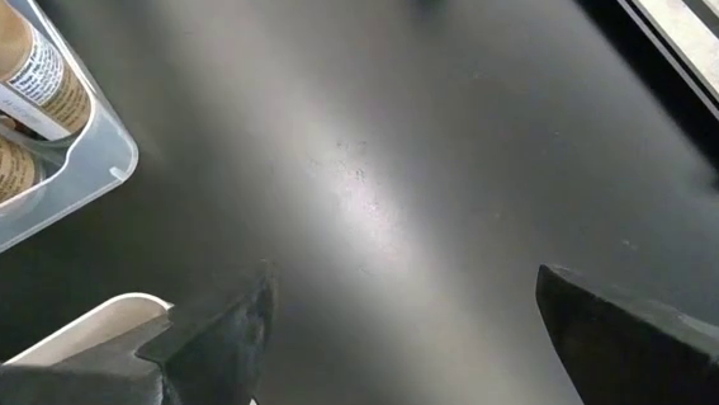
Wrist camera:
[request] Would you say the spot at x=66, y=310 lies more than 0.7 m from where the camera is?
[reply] no
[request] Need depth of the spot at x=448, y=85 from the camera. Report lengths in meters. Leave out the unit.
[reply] 0.355
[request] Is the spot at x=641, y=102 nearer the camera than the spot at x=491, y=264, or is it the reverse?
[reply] spot at x=491, y=264
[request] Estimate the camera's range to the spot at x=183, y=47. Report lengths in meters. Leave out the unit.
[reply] 0.345
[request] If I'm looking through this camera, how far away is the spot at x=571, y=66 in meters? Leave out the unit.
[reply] 0.370
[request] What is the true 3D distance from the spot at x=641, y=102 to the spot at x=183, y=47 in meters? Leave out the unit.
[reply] 0.407
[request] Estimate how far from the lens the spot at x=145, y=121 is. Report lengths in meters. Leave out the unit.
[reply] 0.327
